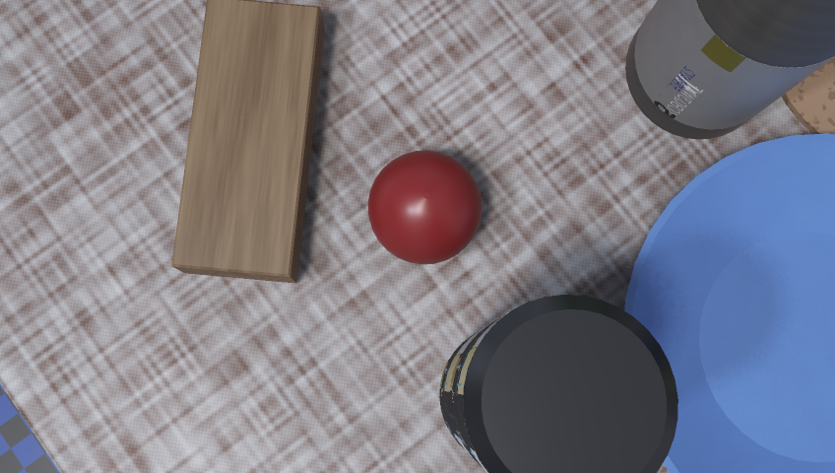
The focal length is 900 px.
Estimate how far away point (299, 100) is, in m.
0.343
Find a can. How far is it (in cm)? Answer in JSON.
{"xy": [561, 391], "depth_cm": 21.8}
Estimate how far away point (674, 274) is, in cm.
34.5
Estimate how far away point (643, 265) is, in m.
0.336
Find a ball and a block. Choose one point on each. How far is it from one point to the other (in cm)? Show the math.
Ball: at (424, 207), depth ≈ 31.8 cm
Block: at (250, 141), depth ≈ 34.0 cm
Difference in the image plane ≈ 7.0 cm
Depth difference = 34.0 − 31.8 = 2.2 cm
Distance = √(difference in the image plane² + depth difference²) = √(7.0² + 2.2²) = 7.3 cm
